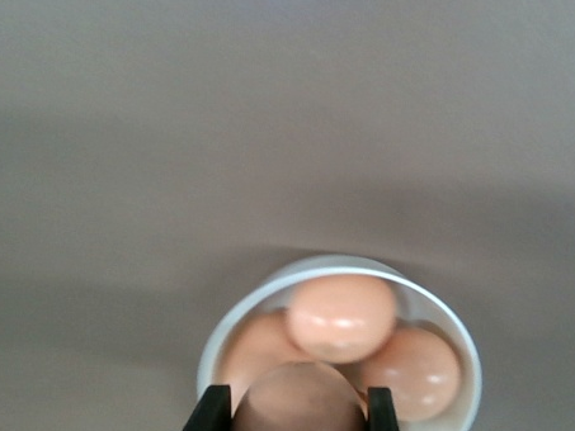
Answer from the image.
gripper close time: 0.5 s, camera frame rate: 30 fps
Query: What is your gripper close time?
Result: My gripper close time is 0.5 s.
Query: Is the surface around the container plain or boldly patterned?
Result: Mostly plain
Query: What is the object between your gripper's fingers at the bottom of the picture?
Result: It is a brown egg.
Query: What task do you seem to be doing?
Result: I seem to be picking up an egg from, or placing it into, a white bowl.
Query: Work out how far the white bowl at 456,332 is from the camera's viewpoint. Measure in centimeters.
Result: 21.4
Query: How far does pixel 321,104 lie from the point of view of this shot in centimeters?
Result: 21.2
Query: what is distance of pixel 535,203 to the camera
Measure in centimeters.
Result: 21.8
